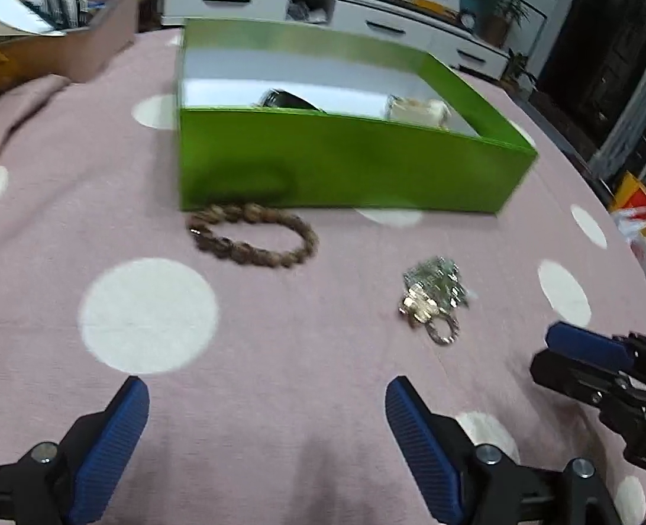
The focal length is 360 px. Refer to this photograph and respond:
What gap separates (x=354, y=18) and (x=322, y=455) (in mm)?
1969

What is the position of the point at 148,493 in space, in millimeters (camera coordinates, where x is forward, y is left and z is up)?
(115, 69, -96)

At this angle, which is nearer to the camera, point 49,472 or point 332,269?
point 49,472

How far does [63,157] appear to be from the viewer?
0.22 meters

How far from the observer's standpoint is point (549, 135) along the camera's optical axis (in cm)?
205.1

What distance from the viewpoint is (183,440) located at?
0.441 feet

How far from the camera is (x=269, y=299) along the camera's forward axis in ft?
0.63

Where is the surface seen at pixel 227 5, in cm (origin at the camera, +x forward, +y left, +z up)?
(138.7, 39.9, 124.6)

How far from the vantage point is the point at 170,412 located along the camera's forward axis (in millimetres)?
140

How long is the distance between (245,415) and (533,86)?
3.17m

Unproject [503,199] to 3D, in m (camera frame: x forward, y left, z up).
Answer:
(0.293, -0.162, 0.057)

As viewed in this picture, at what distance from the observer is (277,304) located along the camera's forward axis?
0.19 metres

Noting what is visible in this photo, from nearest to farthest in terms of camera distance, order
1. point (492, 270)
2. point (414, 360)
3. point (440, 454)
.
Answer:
point (440, 454)
point (414, 360)
point (492, 270)

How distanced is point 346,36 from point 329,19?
1.59 meters

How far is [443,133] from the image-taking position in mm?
217

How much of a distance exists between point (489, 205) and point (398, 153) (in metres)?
0.12

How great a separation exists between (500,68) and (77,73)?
2.45 meters

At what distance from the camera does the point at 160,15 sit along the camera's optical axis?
1352mm

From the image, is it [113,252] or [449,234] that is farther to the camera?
[449,234]

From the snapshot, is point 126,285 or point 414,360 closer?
point 126,285

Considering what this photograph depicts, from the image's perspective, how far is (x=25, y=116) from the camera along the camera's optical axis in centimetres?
23.2

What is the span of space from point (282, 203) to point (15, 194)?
19.3 cm

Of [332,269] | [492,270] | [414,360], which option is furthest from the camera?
[492,270]
